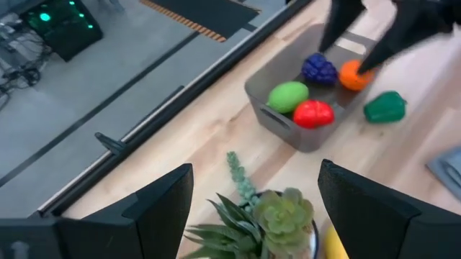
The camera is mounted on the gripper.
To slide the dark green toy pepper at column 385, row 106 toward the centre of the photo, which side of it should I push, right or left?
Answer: Right
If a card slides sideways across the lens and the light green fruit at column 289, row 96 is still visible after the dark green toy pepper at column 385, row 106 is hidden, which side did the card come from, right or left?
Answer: Right
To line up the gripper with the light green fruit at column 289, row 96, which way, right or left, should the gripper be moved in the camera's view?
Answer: Right
